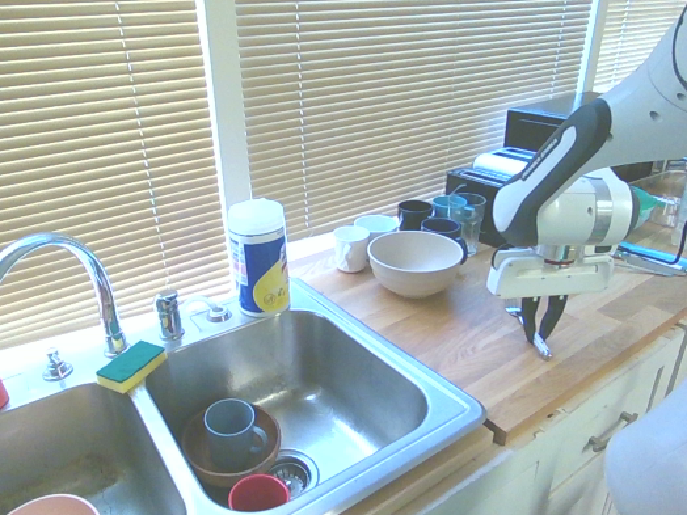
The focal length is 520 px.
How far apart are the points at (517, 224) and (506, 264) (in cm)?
15.2
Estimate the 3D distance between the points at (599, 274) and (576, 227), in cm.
22.1
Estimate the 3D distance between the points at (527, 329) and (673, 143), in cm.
45.9
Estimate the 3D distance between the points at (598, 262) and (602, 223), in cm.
19.5
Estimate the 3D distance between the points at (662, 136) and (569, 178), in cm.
10.6
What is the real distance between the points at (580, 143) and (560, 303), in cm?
40.0
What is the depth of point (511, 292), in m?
0.837
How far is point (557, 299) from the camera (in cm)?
85.9
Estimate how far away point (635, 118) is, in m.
0.510
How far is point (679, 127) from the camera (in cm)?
48.4
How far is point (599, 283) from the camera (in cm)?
84.5
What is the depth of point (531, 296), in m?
0.852
